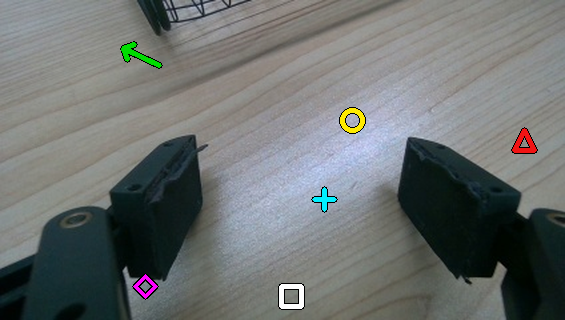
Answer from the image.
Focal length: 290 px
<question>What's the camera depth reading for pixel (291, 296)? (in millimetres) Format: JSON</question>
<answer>{"value_mm": 93}</answer>
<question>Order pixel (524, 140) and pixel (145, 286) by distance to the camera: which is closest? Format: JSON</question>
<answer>{"value": "pixel (145, 286)"}</answer>
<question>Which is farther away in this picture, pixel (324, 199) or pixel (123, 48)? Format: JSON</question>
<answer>{"value": "pixel (123, 48)"}</answer>
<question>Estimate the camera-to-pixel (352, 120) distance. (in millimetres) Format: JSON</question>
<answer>{"value_mm": 121}</answer>
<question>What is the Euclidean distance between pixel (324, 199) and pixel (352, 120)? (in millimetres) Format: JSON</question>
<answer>{"value_mm": 37}</answer>
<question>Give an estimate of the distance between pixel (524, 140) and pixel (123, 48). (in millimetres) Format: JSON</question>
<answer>{"value_mm": 181}</answer>
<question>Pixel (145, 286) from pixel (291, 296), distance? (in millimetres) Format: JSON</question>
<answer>{"value_mm": 47}</answer>
